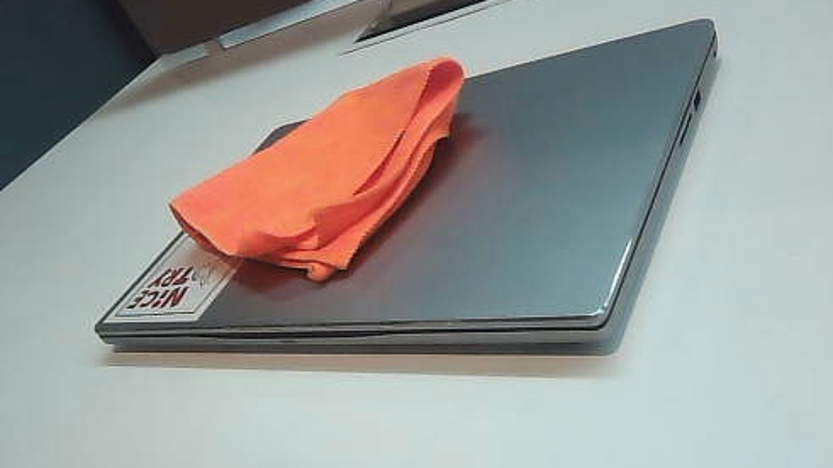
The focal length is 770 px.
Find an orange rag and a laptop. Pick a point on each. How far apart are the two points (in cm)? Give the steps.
Orange rag: at (302, 202), depth ≈ 42.2 cm
Laptop: at (516, 250), depth ≈ 32.8 cm
Offset in the image plane ≈ 10.4 cm
Depth offset = 42.2 − 32.8 = 9.4 cm
Distance = √(offset in the image plane² + depth offset²) = √(10.4² + 9.4²) = 14.0 cm
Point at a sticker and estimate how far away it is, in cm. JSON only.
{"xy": [189, 275], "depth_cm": 46.5}
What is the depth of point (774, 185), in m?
0.316
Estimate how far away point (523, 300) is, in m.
0.301
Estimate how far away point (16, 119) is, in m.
2.073
